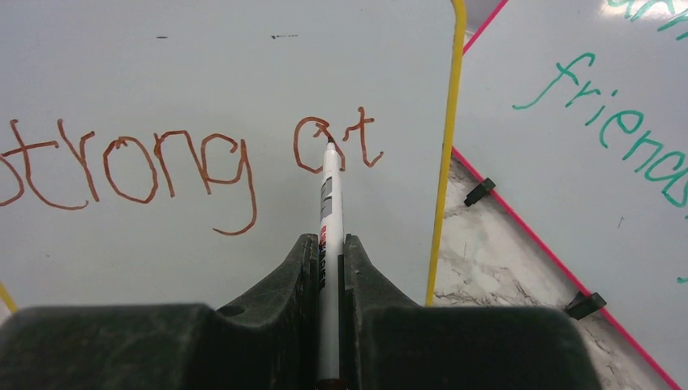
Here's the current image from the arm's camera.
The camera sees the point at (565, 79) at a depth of thirty-three centimetres.
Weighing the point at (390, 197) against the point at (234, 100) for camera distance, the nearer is the point at (234, 100).
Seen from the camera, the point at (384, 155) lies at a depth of twenty-five centimetres.
